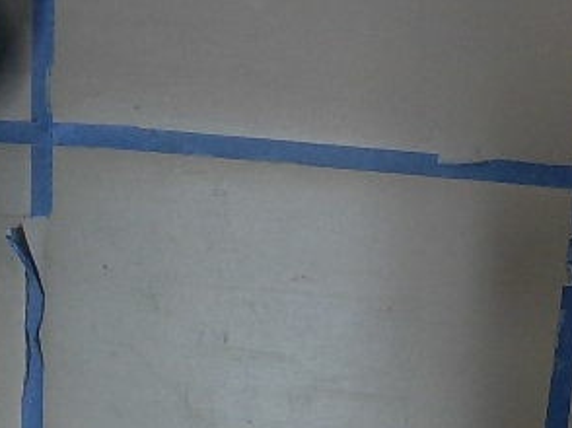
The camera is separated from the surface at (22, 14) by 41.4 cm.
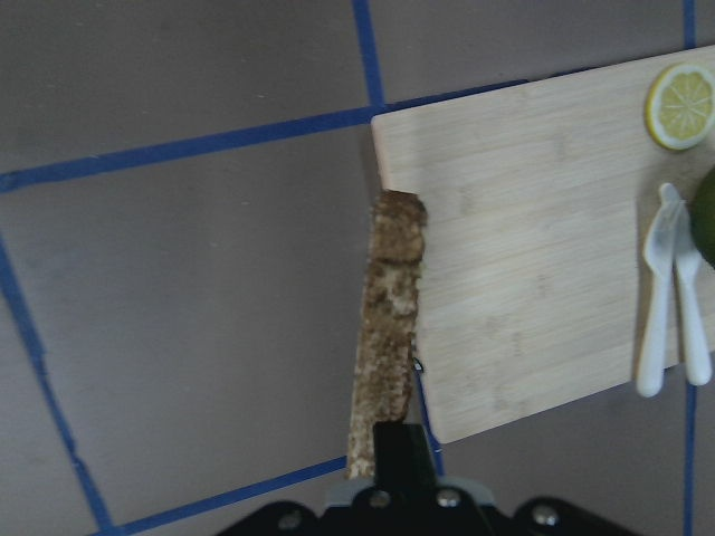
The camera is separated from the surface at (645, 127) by 36.0 cm.
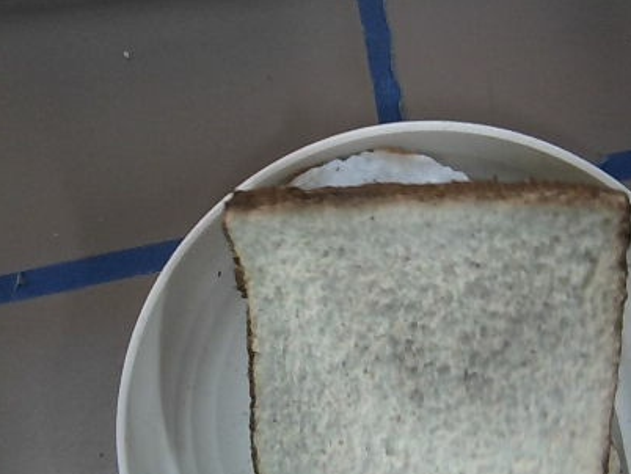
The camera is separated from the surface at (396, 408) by 20.7 cm.
